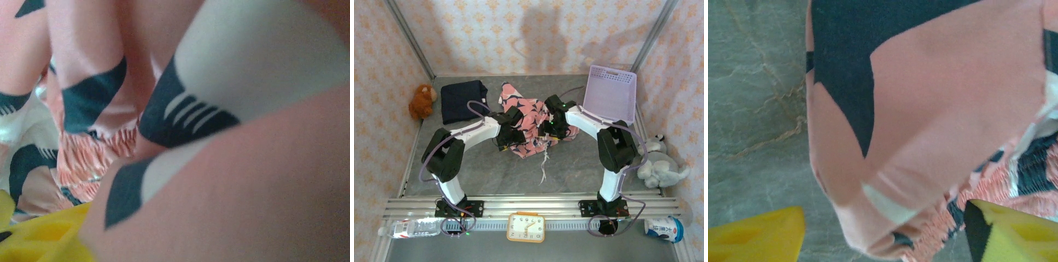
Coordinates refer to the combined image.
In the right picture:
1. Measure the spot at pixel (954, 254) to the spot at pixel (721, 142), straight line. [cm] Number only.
17.6
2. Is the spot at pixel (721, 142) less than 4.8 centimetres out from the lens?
nope
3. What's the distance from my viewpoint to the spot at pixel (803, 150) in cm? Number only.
11.4
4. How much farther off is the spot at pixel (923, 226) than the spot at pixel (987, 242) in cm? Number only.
4.8
